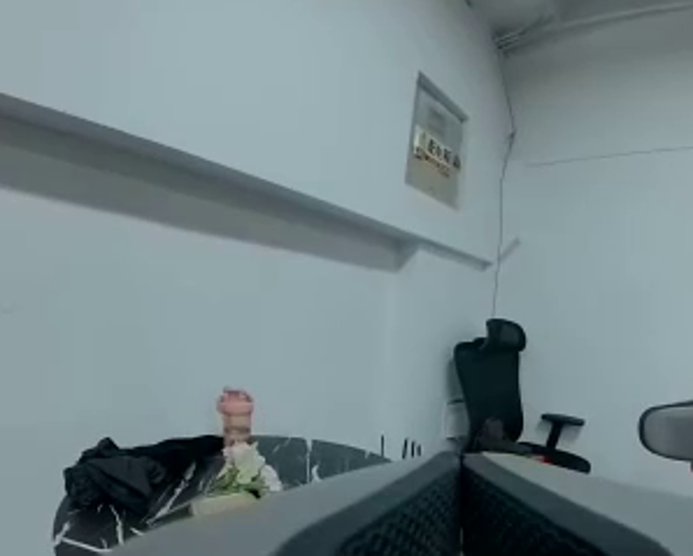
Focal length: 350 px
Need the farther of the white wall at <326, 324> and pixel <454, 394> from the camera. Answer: pixel <454, 394>
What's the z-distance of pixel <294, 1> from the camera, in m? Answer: 0.990 metres
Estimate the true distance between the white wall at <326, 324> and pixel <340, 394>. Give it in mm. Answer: 282 millimetres
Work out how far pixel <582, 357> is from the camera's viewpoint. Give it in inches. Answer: 58.4 inches
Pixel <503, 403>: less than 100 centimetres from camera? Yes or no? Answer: no
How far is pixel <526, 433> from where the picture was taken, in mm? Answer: 1658 millimetres
